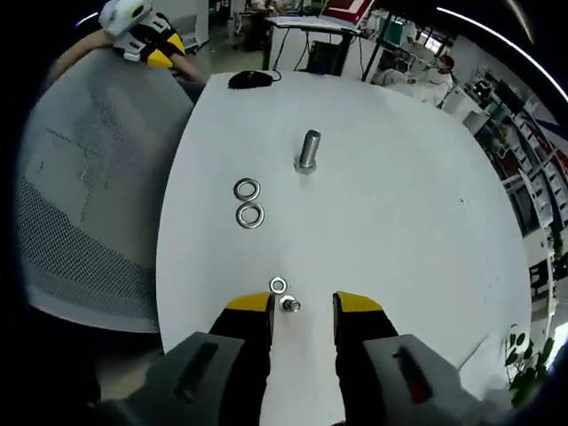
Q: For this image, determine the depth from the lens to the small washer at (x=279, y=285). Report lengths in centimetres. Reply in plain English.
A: Roughly 19.7 centimeters.
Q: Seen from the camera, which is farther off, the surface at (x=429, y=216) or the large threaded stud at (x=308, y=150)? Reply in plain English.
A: I'd go with the surface at (x=429, y=216).
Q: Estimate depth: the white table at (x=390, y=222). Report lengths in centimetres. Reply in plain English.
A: The depth is 25.7 centimeters.
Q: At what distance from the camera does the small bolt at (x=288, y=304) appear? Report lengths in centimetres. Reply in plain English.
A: Around 18.4 centimeters.
